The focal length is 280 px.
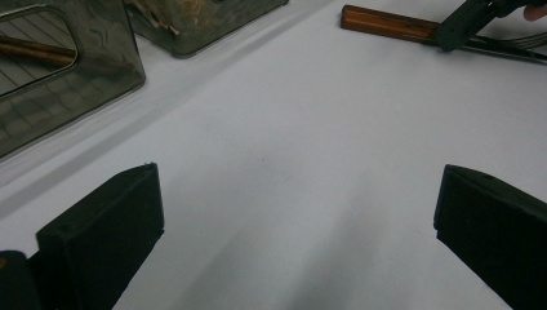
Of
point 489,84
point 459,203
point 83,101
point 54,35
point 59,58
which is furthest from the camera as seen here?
point 489,84

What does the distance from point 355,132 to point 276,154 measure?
56 millimetres

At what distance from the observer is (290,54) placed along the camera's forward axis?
228 mm

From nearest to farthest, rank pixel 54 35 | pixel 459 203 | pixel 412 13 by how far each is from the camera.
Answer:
1. pixel 459 203
2. pixel 54 35
3. pixel 412 13

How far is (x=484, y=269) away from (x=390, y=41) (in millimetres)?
236

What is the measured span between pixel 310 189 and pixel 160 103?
0.11 metres

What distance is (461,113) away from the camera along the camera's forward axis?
205 millimetres

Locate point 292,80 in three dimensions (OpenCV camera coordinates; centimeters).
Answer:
(1.4, -5.5, 20.7)

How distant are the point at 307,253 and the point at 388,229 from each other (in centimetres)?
4.5

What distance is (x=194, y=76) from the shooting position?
197 millimetres

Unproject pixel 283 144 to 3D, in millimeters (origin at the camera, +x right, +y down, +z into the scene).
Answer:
(6, -7, 168)

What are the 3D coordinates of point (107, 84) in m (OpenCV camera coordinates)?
(-0.098, -0.042, 0.165)

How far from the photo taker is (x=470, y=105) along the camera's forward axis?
0.21 metres

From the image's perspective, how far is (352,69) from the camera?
22.4 cm

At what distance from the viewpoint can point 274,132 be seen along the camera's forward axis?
0.569ft

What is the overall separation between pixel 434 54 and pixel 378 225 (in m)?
0.19

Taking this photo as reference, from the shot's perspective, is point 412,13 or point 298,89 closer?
point 298,89

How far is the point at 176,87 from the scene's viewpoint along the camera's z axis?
0.19 metres

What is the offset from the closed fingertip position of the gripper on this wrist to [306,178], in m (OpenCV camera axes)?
(0.008, 0.006, 0.041)

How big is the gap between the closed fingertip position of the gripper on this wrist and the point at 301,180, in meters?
0.04

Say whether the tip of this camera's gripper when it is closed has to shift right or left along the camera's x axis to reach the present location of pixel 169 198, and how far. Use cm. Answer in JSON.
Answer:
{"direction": "left", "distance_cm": 6.1}

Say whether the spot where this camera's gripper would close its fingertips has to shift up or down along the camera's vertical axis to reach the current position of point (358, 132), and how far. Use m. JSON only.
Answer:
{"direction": "up", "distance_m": 0.022}

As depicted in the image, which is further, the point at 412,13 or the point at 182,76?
the point at 412,13

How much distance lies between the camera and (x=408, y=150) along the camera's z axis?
17.6 cm

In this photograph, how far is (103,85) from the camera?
163 mm

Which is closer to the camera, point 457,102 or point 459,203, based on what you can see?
point 459,203

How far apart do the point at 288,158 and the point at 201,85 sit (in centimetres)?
8.2
